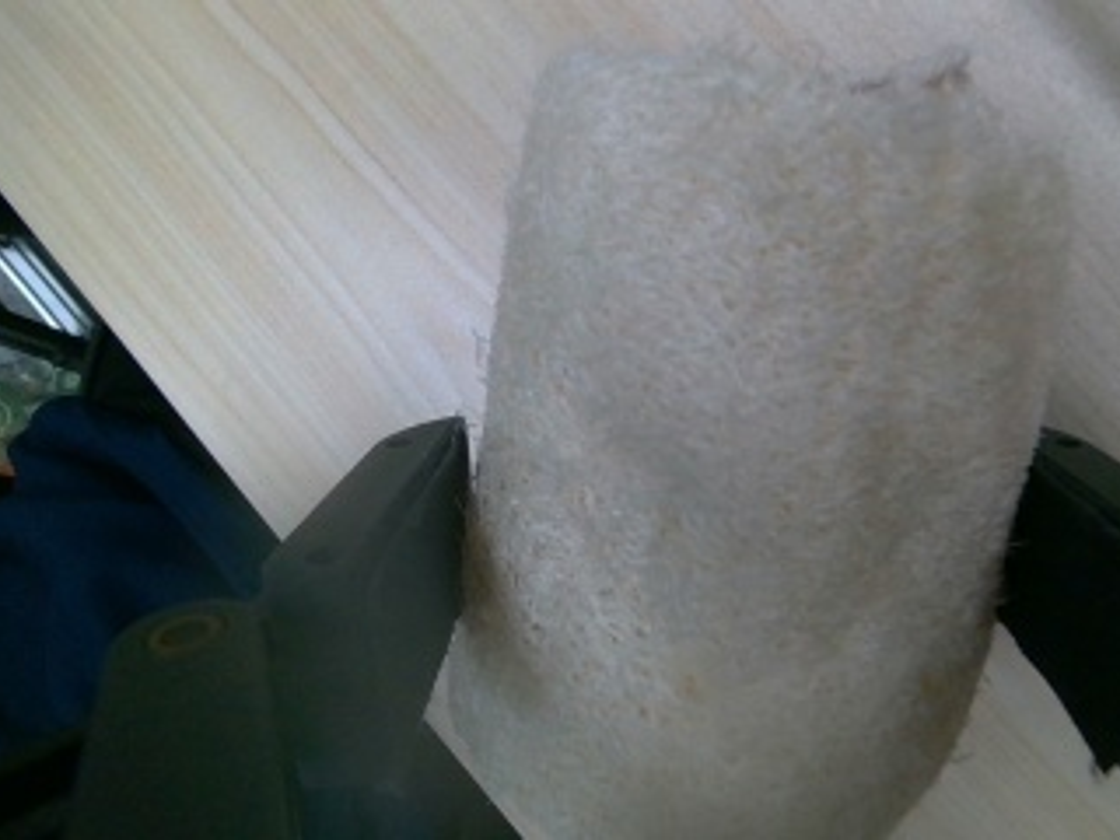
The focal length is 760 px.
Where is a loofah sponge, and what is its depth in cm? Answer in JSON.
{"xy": [785, 253], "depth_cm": 6.2}
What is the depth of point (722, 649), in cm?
7.1
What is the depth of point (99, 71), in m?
0.17
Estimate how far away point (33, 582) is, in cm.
27.9
